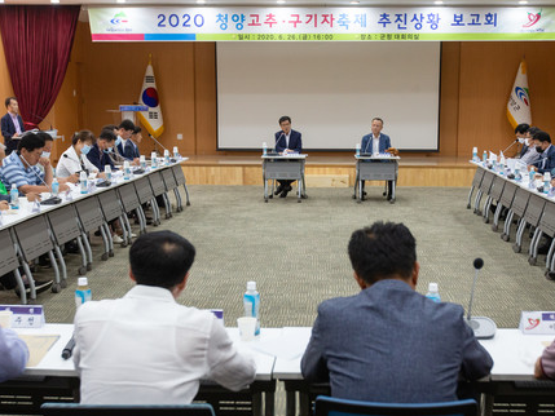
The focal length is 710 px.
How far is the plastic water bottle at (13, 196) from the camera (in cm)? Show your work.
Opposite edges: (13, 184), (14, 209)
Physical span across the view ≈ 18.2 cm
Span in the image = sqrt((14 - 13)^2 + (209 - 184)^2) = 25 px
Depth = focal length * physical span / span in the image = 710 * 18.2 / 25 = 516.9 cm
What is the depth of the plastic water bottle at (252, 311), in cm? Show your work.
Opposite edges: (255, 281), (255, 335)
Physical span across the view ≈ 19.9 cm
Span in the image = 335 - 281 = 54 px
Depth = focal length * physical span / span in the image = 710 * 19.9 / 54 = 261.6 cm
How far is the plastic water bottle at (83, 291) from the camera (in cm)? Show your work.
Opposite edges: (80, 276), (84, 303)
Physical span across the view ≈ 10.1 cm
Span in the image = sqrt((84 - 80)^2 + (303 - 276)^2) = 27 px
Depth = focal length * physical span / span in the image = 710 * 10.1 / 27 = 265.6 cm
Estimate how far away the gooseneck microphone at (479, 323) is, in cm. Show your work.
Opposite edges: (473, 259), (489, 339)
Physical span across the view ≈ 28.8 cm
Span in the image = sqrt((489 - 473)^2 + (339 - 259)^2) = 82 px
Depth = focal length * physical span / span in the image = 710 * 28.8 / 82 = 249.4 cm
